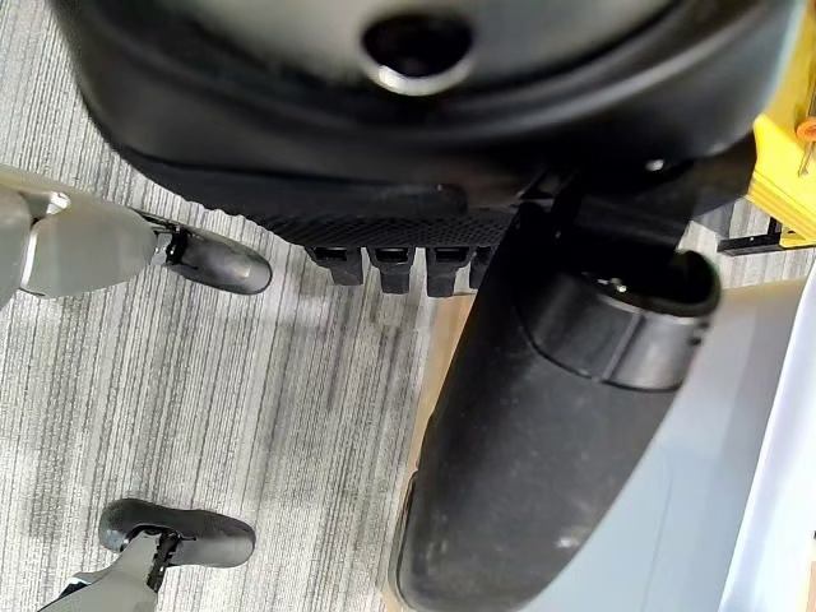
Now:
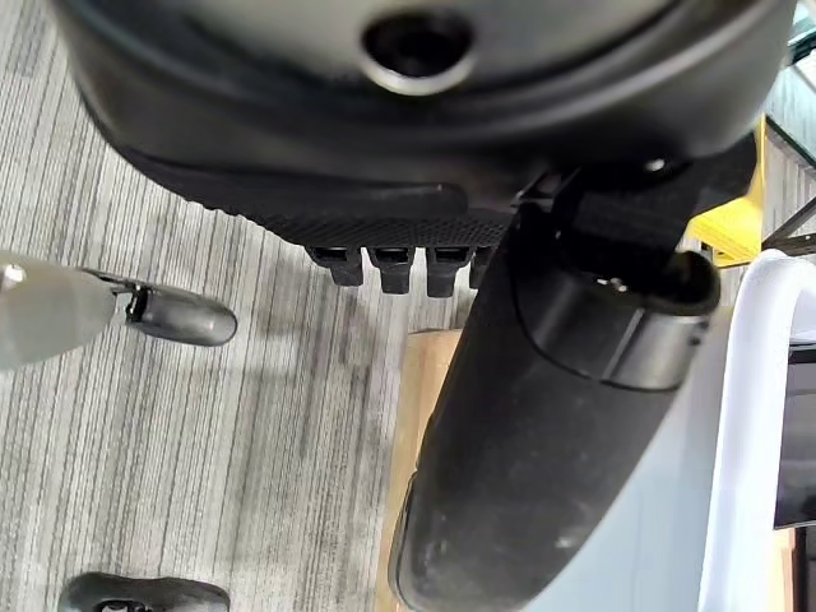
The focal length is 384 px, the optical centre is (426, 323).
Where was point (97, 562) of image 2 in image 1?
[136, 490]
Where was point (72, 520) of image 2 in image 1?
[113, 449]
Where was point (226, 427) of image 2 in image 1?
[258, 375]
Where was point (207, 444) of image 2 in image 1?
[239, 389]
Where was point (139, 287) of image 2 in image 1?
[179, 229]
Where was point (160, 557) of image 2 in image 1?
[193, 491]
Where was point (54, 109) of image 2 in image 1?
hidden
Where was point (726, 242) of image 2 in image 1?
[798, 220]
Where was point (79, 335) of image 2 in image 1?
[121, 271]
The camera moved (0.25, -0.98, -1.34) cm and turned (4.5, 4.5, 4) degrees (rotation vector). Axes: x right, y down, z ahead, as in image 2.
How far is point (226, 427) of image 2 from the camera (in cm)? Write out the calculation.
Same point in image 1: (258, 375)
Lens distortion: small
With the camera's turn undone = (258, 375) rotated by (-4.5, -4.5, -4) degrees = (223, 422)
Disparity in y = 422 - 427 = -5 px, too small to triangulate
Depth: about 53.9 cm
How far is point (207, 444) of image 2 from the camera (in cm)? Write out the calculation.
Same point in image 1: (239, 389)
Lens distortion: small
With the camera's turn undone = (239, 389) rotated by (-4.5, -4.5, -4) degrees = (203, 439)
Disparity in y = 439 - 444 = -5 px, too small to triangulate
Depth: about 53.0 cm
